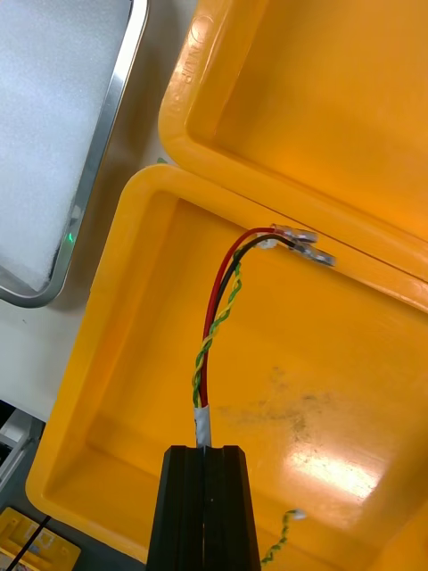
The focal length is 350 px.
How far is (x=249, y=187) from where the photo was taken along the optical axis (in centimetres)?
19.0

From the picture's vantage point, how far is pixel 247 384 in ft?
0.981

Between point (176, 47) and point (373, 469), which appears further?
point (373, 469)

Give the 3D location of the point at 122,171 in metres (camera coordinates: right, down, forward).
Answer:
(-0.064, -0.086, 0.267)

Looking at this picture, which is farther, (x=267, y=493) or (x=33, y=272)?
(x=267, y=493)

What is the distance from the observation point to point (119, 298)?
0.237 m

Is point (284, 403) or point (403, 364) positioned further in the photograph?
point (284, 403)

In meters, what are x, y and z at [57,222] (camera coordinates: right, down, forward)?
(-0.117, -0.049, 0.276)

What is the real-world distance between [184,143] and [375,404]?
9.82 inches

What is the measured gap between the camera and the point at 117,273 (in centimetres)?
22.0

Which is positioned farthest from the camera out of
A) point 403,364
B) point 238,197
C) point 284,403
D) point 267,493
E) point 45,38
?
point 267,493

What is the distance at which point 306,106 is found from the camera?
23.1 centimetres

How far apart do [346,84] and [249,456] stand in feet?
1.002

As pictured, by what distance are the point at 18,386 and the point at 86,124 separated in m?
0.259

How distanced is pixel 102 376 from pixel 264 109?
0.249 metres

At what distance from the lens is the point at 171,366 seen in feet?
1.005

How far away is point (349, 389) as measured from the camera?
285mm

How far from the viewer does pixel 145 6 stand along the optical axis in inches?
8.10

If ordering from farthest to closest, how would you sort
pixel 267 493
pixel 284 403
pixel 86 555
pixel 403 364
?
pixel 86 555
pixel 267 493
pixel 284 403
pixel 403 364

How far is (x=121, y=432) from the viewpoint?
1.108 feet

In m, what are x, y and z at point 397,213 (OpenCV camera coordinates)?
(0.131, -0.049, 0.240)

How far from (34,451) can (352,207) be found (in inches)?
26.12

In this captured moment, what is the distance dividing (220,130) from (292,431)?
251 millimetres
